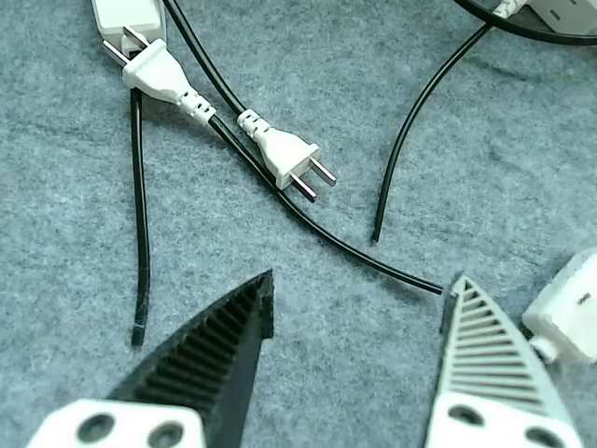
The surface at x=190, y=393 closer than 0.19 meters to the lens? Yes or no? -> yes
depth of the loose white two-prong plug @ x=284, y=154 -> Approximately 0.184 meters.
Between the surface at x=423, y=173 and the surface at x=104, y=375, which is further from where the shot was taken? -> Farther: the surface at x=423, y=173
What is the depth value of the surface at x=391, y=175? -> 0.194 meters or so.
